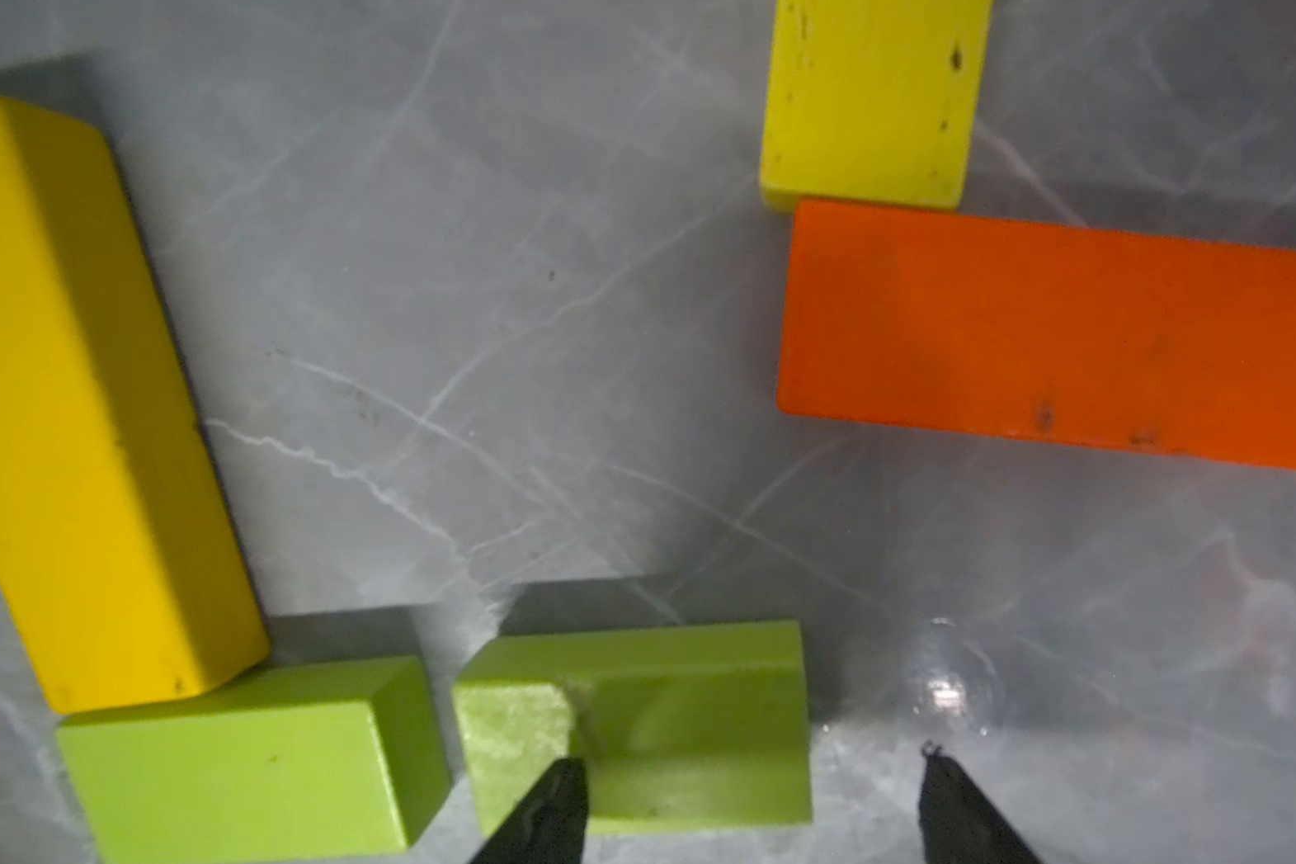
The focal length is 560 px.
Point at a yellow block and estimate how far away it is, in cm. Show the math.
Position in the image: (872, 94)
Edges: (766, 102), (977, 102)
Apparent span = 977 - 766 = 211 px
True span: about 2.9 cm
Distance = focal length * true span / apparent span = 560 * 2.9 / 211 = 7.7 cm
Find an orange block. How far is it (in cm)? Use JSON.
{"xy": [1095, 332], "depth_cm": 8.1}
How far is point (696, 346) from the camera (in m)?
0.097
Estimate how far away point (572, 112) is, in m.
0.091
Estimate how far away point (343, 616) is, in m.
0.109
